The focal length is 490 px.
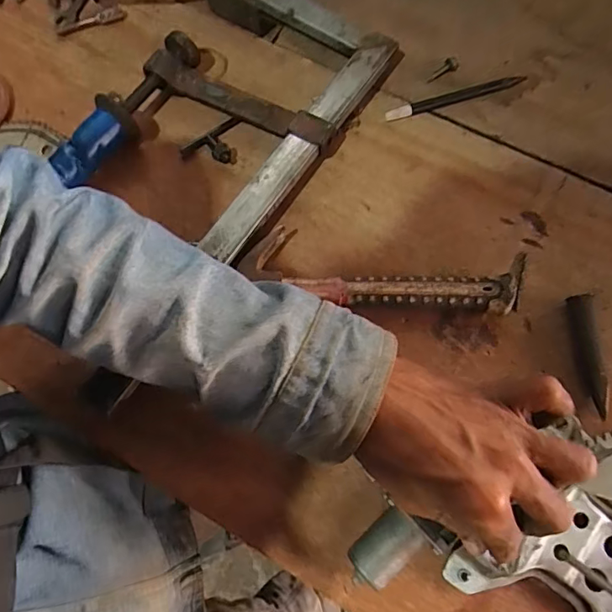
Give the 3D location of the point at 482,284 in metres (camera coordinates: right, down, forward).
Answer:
(0.133, -0.016, 0.371)

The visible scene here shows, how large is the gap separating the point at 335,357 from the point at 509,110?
1.066ft

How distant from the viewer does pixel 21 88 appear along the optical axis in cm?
47.3

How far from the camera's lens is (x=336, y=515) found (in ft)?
1.122

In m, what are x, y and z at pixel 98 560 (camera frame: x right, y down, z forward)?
(-0.134, 0.165, 0.318)

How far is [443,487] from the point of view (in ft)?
0.792

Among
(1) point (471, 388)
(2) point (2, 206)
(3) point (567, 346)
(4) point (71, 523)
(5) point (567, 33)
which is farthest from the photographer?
(5) point (567, 33)

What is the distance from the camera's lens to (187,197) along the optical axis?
42.4cm

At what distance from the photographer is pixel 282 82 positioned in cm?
47.1

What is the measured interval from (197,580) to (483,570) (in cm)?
22.6

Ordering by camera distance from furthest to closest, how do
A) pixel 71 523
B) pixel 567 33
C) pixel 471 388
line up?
pixel 567 33 → pixel 71 523 → pixel 471 388

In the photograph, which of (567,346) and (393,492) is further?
(567,346)

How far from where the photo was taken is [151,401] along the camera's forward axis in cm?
36.2

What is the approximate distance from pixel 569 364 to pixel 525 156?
7.26 inches

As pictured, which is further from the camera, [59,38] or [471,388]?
[59,38]

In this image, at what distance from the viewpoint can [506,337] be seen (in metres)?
0.381

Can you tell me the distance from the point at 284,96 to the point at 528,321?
0.300 m

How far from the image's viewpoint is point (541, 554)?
309 mm

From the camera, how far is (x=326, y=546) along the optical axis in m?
0.335

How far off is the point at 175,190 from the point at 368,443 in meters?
0.279

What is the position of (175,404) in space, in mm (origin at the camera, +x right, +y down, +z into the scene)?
(-97, 73, 365)

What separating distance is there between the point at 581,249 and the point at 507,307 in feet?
0.317

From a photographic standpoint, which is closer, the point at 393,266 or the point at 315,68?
the point at 393,266
